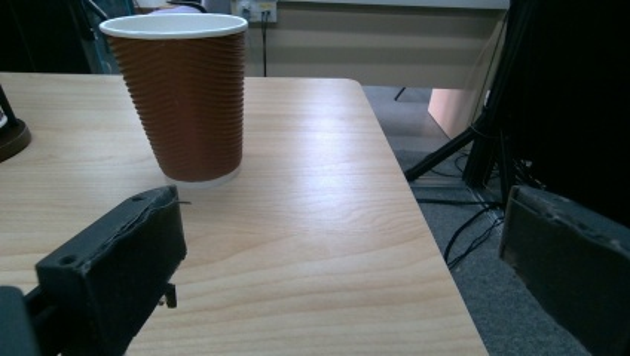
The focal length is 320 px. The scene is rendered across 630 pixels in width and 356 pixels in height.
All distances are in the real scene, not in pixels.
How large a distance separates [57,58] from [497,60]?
6.173 feet

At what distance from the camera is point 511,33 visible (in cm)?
111.6

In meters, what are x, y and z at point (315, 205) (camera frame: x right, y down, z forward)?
(0.001, 0.020, 0.230)

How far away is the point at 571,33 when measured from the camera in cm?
99.4

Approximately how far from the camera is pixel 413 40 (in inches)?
57.39

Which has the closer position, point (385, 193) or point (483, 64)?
point (385, 193)

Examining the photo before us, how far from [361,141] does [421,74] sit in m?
1.391

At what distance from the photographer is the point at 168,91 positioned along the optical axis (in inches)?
7.51

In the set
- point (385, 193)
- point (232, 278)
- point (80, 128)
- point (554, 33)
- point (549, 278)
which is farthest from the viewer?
point (554, 33)

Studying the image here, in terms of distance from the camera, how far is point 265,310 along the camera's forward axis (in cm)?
15.8

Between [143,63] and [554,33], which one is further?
[554,33]

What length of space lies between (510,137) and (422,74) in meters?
0.518

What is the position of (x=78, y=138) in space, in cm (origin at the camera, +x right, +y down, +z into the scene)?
(-22.3, -3.7, 30.3)

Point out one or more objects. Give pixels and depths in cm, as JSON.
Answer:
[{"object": "cup", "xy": [184, 95], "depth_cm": 19.4}]

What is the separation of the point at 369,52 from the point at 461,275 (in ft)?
3.352

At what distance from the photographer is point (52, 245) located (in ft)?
0.620

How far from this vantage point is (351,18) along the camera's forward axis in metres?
1.403

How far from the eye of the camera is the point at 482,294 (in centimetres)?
95.6
